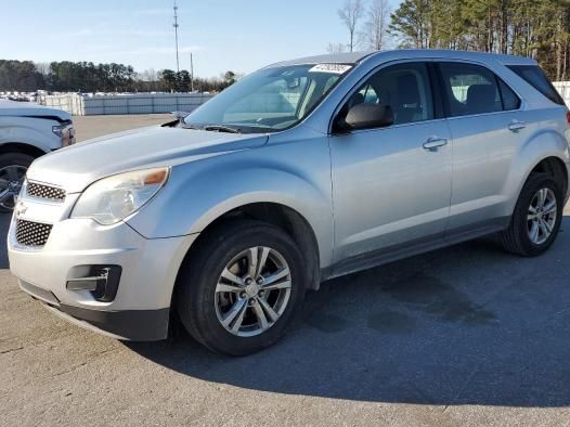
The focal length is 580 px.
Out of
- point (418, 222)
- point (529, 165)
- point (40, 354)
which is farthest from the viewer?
point (529, 165)

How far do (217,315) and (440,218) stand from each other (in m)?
2.02

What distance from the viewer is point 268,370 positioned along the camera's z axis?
3.33m

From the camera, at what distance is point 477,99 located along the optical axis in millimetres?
4791

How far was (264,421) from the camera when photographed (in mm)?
2836

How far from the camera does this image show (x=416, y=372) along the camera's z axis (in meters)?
3.26

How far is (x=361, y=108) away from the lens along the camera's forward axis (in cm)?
371

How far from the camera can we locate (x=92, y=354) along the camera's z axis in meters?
3.55

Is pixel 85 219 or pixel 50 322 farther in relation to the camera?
pixel 50 322

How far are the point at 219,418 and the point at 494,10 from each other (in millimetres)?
55687

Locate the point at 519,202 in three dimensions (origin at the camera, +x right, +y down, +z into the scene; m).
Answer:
(2.08, -0.10, 5.09)

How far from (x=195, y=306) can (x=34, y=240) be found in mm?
1052

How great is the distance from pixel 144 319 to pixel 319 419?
1.07 m

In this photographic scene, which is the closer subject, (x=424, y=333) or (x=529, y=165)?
(x=424, y=333)

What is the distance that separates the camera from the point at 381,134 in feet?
13.2

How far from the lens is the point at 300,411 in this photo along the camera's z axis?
291 cm

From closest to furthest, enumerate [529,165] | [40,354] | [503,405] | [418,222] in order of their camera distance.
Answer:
1. [503,405]
2. [40,354]
3. [418,222]
4. [529,165]

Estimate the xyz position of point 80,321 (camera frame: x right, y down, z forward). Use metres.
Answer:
(-1.15, 0.61, 3.28)

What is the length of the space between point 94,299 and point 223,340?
2.47ft

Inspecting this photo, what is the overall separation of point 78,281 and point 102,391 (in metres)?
0.61

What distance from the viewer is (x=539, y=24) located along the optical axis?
47.3m

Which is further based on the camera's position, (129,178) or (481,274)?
(481,274)

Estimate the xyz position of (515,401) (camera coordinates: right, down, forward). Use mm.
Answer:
(1177, 961, 2945)
